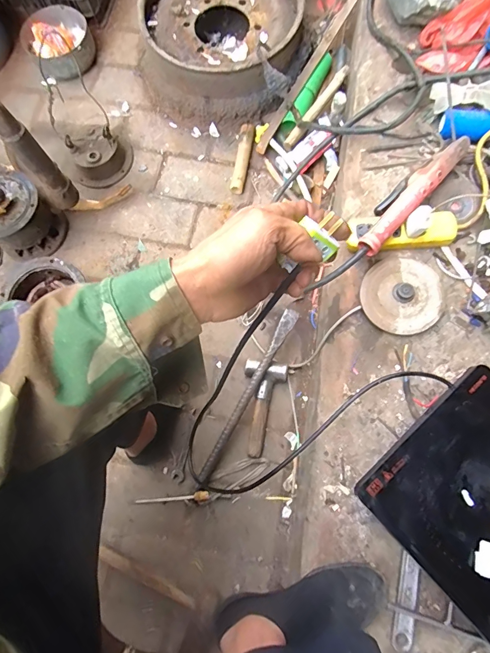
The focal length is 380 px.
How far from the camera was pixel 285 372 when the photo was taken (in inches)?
31.78

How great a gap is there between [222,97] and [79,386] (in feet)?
2.920

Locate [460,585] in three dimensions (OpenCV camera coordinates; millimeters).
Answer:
(297, 356, 518)

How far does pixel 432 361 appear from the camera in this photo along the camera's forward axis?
2.196ft

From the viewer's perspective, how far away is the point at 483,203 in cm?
67.8

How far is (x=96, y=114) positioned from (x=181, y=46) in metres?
0.307

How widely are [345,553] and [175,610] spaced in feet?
1.305

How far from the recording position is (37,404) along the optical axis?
27.3 centimetres

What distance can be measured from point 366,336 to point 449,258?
0.218 meters

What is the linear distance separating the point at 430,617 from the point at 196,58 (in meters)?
1.232

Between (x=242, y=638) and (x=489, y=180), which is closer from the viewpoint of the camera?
(x=242, y=638)

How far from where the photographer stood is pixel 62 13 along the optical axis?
1.050 m

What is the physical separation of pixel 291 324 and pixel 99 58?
960 mm

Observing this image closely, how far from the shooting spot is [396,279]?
2.269 ft

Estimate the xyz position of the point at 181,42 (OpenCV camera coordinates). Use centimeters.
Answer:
(-15.9, -71.4, 94.7)

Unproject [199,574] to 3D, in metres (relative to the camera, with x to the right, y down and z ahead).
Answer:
(-0.092, 0.497, 0.755)

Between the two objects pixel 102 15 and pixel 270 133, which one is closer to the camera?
pixel 270 133

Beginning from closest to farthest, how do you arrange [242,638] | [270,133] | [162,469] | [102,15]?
[242,638] < [162,469] < [270,133] < [102,15]

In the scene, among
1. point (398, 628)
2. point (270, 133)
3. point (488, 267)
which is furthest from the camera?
point (270, 133)

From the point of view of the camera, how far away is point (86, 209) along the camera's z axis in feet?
3.125

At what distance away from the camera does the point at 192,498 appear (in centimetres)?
75.5

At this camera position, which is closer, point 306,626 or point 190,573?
point 306,626

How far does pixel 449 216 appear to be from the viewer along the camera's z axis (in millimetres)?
686
